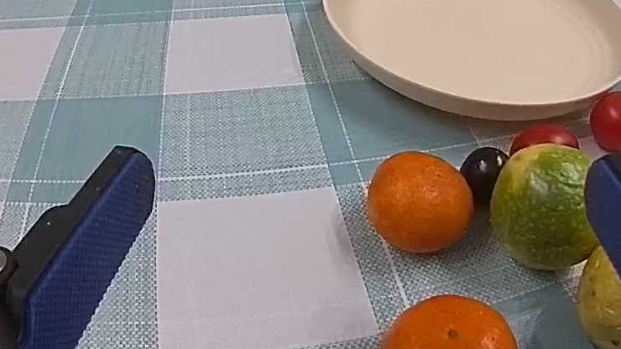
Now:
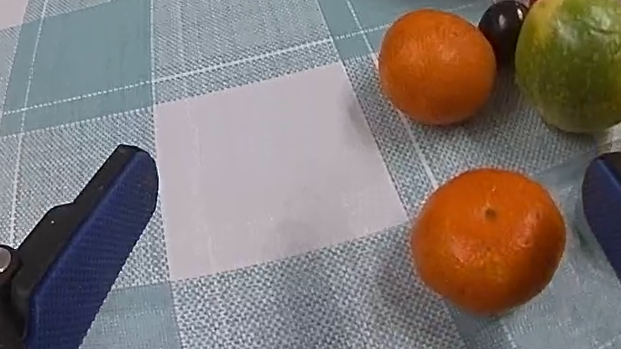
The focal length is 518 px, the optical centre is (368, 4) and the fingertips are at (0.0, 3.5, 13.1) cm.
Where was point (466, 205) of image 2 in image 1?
[432, 323]
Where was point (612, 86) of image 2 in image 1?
[573, 233]
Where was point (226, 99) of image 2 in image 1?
[225, 206]
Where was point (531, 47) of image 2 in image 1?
[505, 194]
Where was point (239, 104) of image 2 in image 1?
[237, 212]
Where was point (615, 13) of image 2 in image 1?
[583, 168]
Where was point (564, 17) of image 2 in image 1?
[536, 170]
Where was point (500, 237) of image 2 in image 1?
out of view
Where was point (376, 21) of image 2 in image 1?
[368, 153]
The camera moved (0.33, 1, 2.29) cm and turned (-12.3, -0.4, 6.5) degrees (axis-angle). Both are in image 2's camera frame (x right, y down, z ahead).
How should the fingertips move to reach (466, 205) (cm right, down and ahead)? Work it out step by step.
Same point in image 1: (432, 323)
Lens distortion: too large to triangulate
Depth ≈ 12.2 cm
Right of the camera ≈ 2.5 cm
Down from the camera ≈ 5.1 cm
From the fingertips = (right, down, depth) - fingertips = (2.5, 5.1, 12.2) - (0.0, 3.5, 13.1) = (2.5, 1.6, -0.9) cm
Between the fingers? maybe
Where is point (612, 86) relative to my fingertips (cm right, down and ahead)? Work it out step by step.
Same point in image 1: (573, 233)
Lens distortion: too large to triangulate
Depth ≈ 14.4 cm
Right of the camera ≈ 7.4 cm
Down from the camera ≈ 2.5 cm
From the fingertips = (right, down, depth) - fingertips = (7.4, 2.5, 14.4) - (0.0, 3.5, 13.1) = (7.4, -1.0, 1.3) cm
Between the fingers? no
